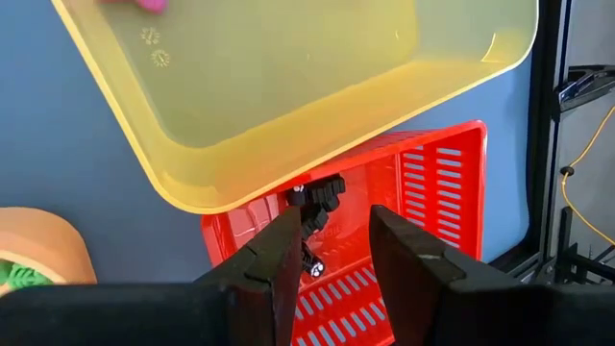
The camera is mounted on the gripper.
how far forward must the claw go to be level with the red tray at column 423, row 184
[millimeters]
96 mm
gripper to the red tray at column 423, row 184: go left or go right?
Right
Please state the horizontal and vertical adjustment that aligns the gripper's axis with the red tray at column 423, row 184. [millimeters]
Right by 67 mm, down by 25 mm
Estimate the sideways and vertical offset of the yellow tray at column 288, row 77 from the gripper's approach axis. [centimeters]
Left by 2.0 cm, up by 4.4 cm
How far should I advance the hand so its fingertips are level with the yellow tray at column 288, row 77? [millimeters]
81 mm
